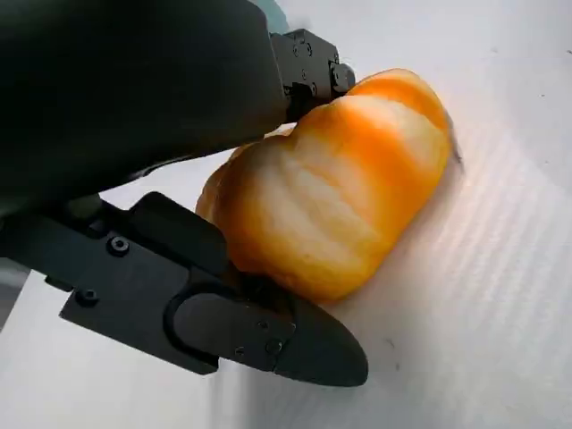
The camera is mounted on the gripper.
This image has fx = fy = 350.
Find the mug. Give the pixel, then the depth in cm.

not in this picture

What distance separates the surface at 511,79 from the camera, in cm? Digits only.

12.4

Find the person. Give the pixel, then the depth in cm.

can't see any person

